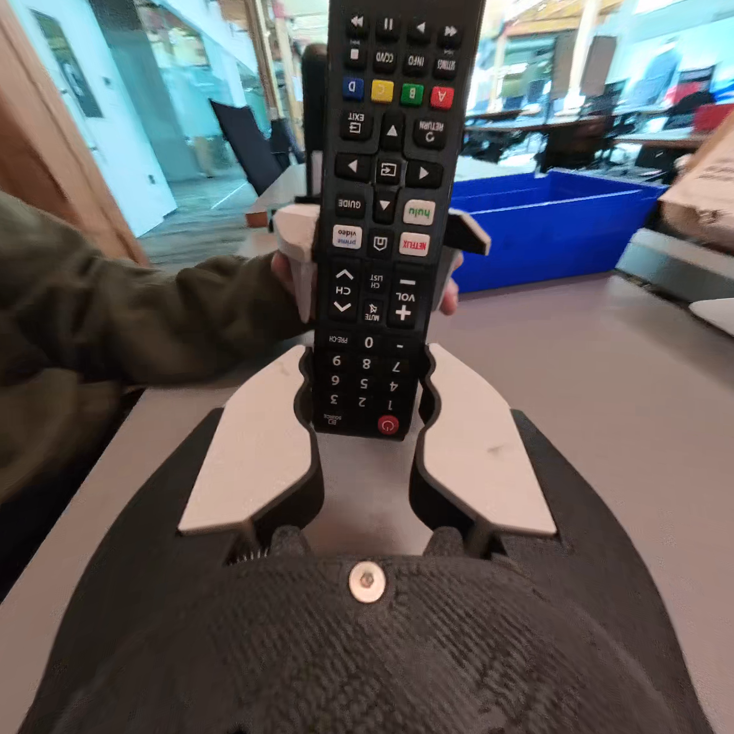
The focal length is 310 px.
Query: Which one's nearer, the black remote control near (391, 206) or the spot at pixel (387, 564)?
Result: It looks like the spot at pixel (387, 564) is nearer.
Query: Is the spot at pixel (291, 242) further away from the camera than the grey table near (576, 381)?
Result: No.
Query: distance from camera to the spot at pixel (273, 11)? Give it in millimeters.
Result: That's 4322 mm.
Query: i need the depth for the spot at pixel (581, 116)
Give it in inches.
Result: It's roughly 106.9 in from the lens.
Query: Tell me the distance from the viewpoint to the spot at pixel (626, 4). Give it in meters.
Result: 4.149 m from the camera.
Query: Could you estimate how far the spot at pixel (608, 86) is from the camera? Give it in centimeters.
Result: The spot at pixel (608, 86) sits about 279.3 cm away.
